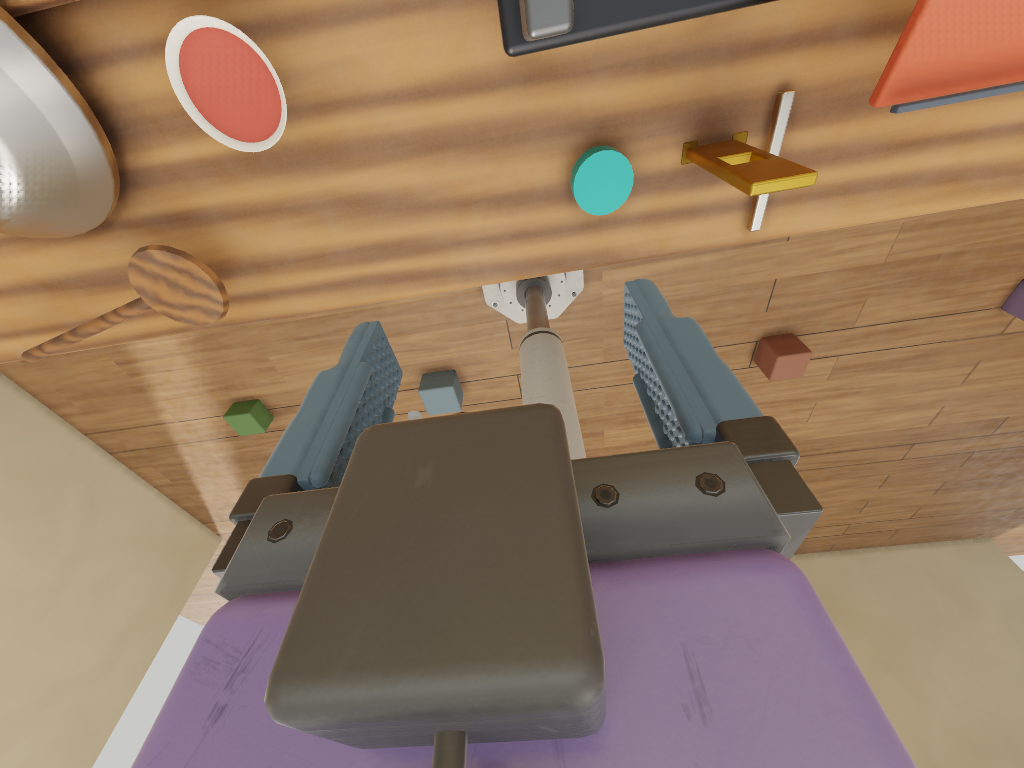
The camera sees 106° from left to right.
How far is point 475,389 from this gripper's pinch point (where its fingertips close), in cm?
159.0

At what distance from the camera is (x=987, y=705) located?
7.028 feet

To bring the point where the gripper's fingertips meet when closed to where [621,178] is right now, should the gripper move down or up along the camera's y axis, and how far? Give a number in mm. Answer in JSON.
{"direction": "up", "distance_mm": 217}

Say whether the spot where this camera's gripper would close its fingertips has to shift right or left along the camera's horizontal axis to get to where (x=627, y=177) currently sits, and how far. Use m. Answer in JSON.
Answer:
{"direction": "right", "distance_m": 0.137}

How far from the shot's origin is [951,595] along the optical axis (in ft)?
8.315

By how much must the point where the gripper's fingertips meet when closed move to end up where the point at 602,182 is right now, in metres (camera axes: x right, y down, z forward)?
(0.109, -0.214, 0.296)

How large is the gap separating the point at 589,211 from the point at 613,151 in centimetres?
6.6

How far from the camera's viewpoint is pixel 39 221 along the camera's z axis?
445 millimetres

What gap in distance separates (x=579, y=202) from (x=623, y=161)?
63 millimetres

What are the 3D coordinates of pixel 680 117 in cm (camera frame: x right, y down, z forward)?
(19.0, -30.0, 43.6)

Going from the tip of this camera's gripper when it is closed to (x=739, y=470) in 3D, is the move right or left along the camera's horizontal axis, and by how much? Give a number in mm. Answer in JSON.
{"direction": "right", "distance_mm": 42}

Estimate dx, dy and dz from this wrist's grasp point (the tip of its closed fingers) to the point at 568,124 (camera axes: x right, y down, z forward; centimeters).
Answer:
(6.7, -27.2, 28.1)

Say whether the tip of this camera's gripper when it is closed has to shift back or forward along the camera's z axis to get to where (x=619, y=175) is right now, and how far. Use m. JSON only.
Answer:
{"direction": "forward", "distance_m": 0.291}

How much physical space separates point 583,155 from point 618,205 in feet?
0.230

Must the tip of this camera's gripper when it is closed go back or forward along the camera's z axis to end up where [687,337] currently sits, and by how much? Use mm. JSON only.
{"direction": "back", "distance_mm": 45}

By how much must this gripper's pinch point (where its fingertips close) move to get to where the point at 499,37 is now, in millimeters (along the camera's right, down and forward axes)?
(-10, -327, 232)

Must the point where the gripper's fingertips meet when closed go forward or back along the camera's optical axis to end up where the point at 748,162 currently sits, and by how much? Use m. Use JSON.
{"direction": "forward", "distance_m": 0.221}

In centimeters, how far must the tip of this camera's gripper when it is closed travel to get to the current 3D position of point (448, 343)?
144.5

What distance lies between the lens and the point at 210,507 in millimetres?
2309

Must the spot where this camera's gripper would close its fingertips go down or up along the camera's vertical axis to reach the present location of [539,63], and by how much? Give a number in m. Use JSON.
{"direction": "up", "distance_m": 0.312}
